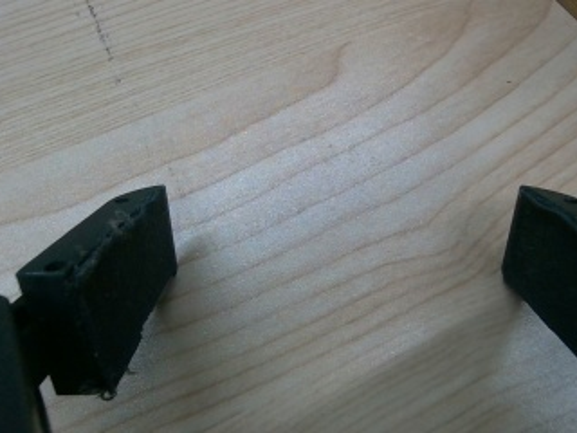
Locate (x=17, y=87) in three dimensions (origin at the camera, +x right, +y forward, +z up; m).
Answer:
(-0.085, 0.128, 0.041)

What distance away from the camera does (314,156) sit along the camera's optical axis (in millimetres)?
112

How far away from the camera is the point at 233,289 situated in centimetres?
9.8

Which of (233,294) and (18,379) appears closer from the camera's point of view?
(18,379)

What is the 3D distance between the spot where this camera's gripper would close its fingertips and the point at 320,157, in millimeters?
20

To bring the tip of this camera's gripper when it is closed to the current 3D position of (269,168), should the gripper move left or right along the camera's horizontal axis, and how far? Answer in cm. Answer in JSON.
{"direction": "left", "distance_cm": 2.2}

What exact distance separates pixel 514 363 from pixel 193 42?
133 mm

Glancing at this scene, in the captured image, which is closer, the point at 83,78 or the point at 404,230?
the point at 404,230

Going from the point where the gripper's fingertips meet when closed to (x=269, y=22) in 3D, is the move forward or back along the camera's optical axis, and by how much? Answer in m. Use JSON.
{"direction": "forward", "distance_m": 0.024}

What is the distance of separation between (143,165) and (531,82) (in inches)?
4.77

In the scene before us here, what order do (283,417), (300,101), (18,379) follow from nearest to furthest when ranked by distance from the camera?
1. (18,379)
2. (283,417)
3. (300,101)

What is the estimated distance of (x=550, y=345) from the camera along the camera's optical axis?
0.088 m

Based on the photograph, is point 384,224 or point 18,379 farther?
point 384,224

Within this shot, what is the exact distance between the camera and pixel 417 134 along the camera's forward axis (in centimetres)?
11.3

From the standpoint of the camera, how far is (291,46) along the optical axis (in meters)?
0.129

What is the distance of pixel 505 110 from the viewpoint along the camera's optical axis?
0.115 meters

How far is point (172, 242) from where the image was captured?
0.096 metres

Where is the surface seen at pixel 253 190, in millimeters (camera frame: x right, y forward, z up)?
(-10, 109, 7)

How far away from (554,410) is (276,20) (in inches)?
5.40

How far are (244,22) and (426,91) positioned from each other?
66mm

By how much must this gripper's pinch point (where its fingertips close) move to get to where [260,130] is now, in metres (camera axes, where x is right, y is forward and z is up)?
(-0.025, 0.006, 0.027)

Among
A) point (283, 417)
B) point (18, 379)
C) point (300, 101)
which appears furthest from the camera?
point (300, 101)

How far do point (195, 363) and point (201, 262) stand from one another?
0.024 m

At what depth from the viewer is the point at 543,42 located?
0.410 feet

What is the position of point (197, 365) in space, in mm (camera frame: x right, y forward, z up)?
(-21, 91, -34)

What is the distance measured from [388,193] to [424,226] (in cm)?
1.3

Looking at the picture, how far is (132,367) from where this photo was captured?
9.2 centimetres
